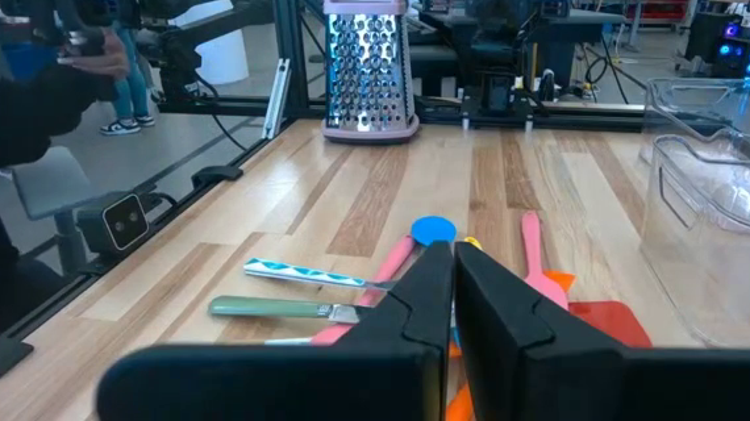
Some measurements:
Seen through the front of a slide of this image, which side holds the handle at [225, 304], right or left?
Left

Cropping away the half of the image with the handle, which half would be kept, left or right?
Right

